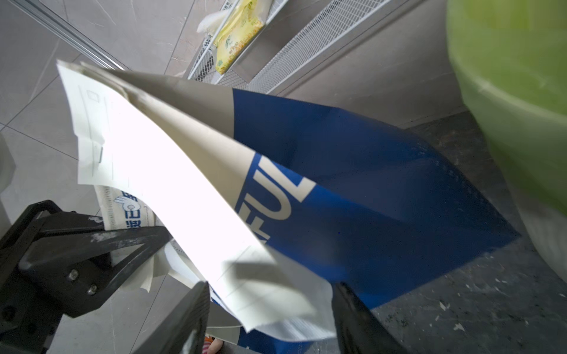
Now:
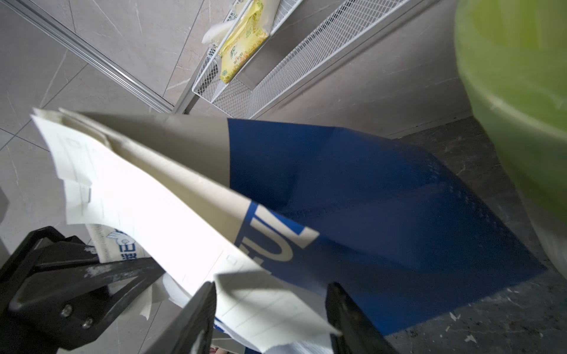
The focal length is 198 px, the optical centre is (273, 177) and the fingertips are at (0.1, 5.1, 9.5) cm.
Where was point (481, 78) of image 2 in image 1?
[470, 62]
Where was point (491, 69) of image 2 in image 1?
[479, 52]
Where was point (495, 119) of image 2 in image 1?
[483, 101]
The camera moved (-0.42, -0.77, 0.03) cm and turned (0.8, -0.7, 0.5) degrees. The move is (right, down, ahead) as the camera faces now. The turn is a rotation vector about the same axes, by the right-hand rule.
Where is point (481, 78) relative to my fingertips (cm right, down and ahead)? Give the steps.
Match in image 1: (470, 62)
Lens distortion: small, but non-square pixels can throw off triangulation
Depth ~ 10.3 cm
Right of the camera ~ 10.9 cm
Down from the camera ~ -4.8 cm
Offset = (right, down, depth) - fingertips = (10.9, -4.8, 10.3) - (0.1, 5.1, 9.5) = (10.8, -9.9, 0.8) cm
Between the fingers? no
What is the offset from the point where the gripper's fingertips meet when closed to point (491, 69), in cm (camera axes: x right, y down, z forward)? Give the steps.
Match in image 1: (479, 52)
Lens distortion: small, but non-square pixels can throw off triangulation
Depth ~ 10.1 cm
Right of the camera ~ 11.1 cm
Down from the camera ~ -5.2 cm
Offset = (right, down, depth) - fingertips = (11.1, -5.2, 10.1) - (0.1, 5.1, 9.5) = (11.0, -10.3, 0.6) cm
Between the fingers? no
